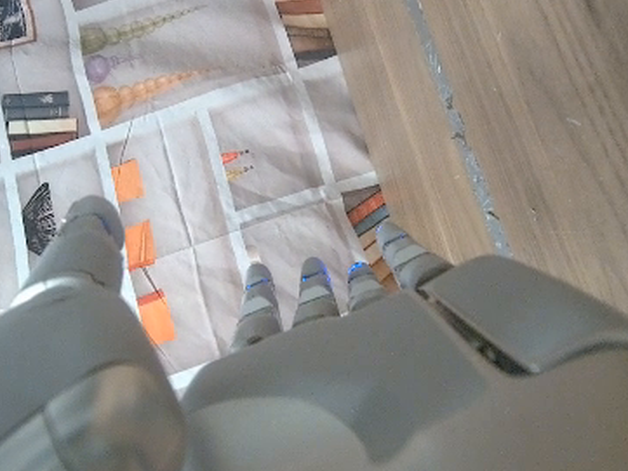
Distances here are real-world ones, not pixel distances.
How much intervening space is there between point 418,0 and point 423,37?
2.5cm

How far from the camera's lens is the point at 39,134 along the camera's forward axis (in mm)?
554

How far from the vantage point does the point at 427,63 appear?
31.3cm

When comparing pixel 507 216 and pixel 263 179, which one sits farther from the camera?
pixel 263 179

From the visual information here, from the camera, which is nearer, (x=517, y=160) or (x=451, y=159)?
(x=517, y=160)

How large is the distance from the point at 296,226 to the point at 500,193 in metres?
0.300

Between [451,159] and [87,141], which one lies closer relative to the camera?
[451,159]

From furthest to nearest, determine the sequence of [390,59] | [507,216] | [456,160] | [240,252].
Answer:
[240,252]
[390,59]
[456,160]
[507,216]

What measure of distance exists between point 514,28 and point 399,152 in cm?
22.7

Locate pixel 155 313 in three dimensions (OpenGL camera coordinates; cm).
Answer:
(-20.9, -9.4, -50.4)

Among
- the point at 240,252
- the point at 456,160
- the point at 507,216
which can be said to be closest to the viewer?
the point at 507,216

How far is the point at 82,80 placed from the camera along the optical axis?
1.860 feet

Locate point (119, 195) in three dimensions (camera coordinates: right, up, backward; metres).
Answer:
(-0.279, 0.053, -0.541)

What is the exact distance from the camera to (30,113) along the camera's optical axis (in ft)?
1.834

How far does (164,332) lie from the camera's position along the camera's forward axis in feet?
1.642

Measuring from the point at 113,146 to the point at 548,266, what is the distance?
0.552 meters

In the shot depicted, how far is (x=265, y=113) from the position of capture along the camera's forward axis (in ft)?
1.859

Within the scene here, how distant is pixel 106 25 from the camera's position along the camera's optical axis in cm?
59.4

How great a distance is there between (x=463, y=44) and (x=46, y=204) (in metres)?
0.561

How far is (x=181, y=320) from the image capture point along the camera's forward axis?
0.502 metres

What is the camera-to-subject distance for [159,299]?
1.663ft

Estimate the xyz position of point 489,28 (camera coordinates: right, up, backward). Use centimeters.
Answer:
(10.0, 11.0, -22.8)

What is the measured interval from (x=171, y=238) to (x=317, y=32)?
0.359 meters
